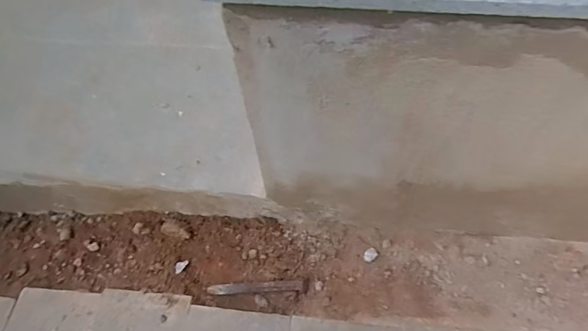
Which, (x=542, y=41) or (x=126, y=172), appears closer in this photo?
(x=542, y=41)

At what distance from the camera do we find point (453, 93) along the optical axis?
38.3cm

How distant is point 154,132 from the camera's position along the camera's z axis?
71.6 centimetres

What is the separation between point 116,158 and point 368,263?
0.437 metres

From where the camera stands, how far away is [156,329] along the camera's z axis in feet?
1.992

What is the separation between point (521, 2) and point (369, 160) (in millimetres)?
234

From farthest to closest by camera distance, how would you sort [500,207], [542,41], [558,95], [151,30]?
[151,30] → [500,207] → [558,95] → [542,41]

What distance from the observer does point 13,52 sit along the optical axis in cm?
78.9

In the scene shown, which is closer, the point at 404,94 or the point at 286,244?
the point at 404,94

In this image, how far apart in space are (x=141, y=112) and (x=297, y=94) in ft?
1.305

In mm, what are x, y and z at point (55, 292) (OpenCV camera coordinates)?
(-385, 204, 670)

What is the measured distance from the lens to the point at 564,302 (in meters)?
0.545

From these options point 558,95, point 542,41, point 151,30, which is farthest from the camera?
point 151,30

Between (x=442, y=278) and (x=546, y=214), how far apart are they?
0.529ft

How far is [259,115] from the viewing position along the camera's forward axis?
0.441m

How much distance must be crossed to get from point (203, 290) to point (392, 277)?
0.287 metres

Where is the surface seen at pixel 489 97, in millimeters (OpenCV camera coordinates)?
(180, -63, 384)

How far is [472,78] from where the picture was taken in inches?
14.36

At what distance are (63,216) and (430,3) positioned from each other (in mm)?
726

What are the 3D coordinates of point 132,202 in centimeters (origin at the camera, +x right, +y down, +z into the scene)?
(-27.5, 6.3, 70.7)

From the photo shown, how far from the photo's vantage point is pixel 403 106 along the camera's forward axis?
404 millimetres

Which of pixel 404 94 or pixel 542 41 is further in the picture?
pixel 404 94

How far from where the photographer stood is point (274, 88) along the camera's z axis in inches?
16.03
